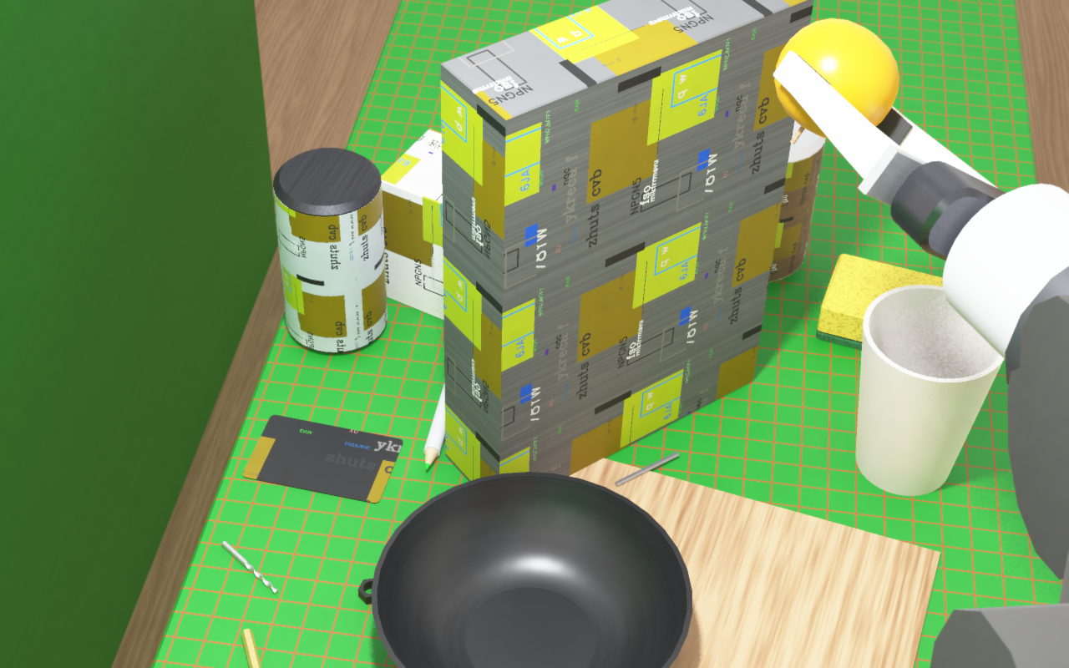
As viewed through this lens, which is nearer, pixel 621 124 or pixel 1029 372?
pixel 1029 372

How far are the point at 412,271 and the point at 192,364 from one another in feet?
2.47

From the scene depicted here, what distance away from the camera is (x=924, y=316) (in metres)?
1.01

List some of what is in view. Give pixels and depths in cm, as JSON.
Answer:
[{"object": "can", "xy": [331, 249], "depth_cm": 103.8}, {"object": "cup", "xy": [911, 406], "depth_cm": 96.4}]

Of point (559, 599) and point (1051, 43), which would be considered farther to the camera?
point (1051, 43)

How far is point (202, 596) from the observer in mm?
956

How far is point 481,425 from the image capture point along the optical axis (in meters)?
0.98

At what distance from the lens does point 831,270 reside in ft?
3.86

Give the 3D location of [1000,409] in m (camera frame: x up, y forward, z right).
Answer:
(-0.048, 1.082, 0.295)

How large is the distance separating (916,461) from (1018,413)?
12.98 inches

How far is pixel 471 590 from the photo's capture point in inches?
37.64

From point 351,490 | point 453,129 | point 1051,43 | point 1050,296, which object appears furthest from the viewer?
point 1051,43

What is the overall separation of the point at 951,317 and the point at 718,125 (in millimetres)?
202

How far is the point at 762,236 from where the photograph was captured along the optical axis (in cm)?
100.3

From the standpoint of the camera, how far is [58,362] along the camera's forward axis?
1.42m

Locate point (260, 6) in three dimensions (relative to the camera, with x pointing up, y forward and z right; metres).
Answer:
(0.484, 2.517, -0.405)

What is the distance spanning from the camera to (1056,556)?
64.1 cm

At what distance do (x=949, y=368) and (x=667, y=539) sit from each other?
21.9cm
